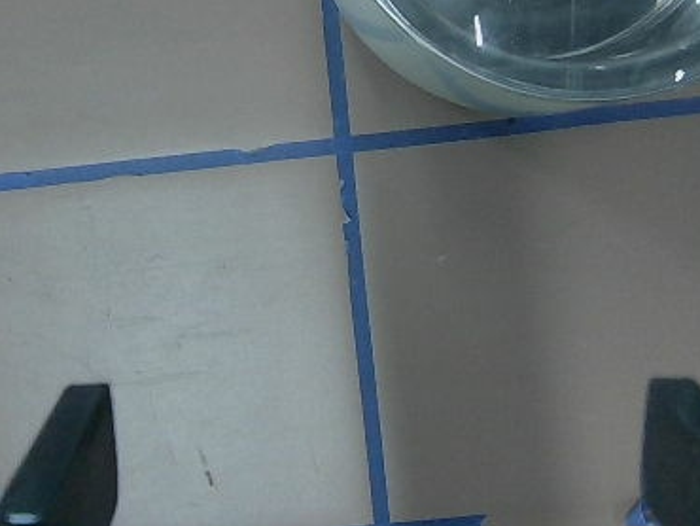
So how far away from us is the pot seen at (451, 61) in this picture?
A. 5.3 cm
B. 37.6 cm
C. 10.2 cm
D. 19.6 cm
B.
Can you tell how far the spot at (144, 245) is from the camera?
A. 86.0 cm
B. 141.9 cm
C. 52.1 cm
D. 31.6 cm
C.
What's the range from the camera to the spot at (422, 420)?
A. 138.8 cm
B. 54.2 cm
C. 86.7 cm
B.
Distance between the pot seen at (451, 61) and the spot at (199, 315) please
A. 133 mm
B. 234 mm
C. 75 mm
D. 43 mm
B.
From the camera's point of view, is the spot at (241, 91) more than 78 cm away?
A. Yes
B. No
B.
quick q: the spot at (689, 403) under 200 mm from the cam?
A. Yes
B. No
A.
